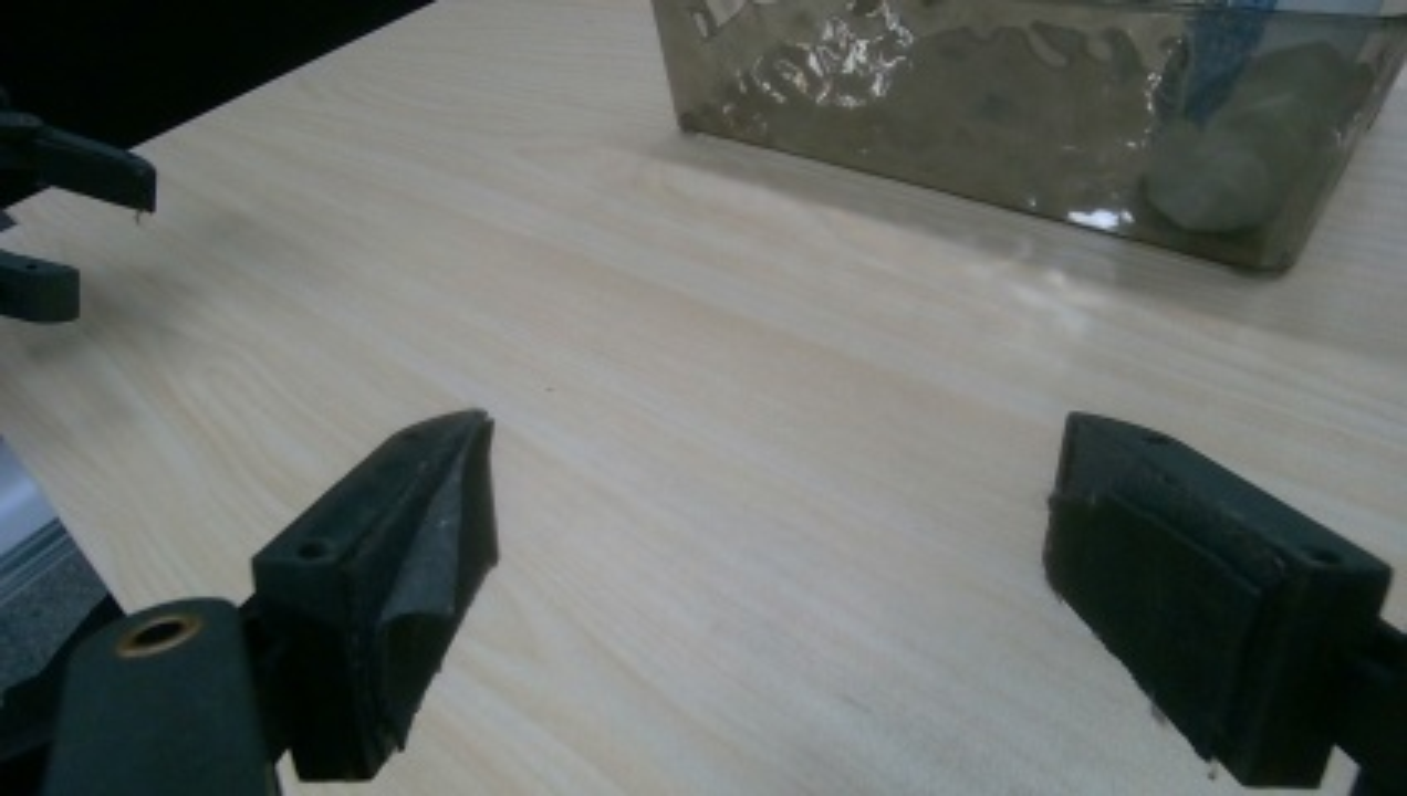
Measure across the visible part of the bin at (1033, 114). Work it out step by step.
Actual size ≈ 22.3 cm
Edges: (725, 137), (1358, 137)
Size in the image = 1358 - 725 = 633 px
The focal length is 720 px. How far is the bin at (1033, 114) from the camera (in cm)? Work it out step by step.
Depth = focal length * actual size / size in the image = 720 * 22.3 / 633 = 25.4 cm
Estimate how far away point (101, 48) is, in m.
0.60
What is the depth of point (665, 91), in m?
0.39
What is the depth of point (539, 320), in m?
0.27
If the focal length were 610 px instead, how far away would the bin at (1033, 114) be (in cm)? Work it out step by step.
Depth = focal length * actual size / size in the image = 610 * 22.3 / 633 = 21.5 cm
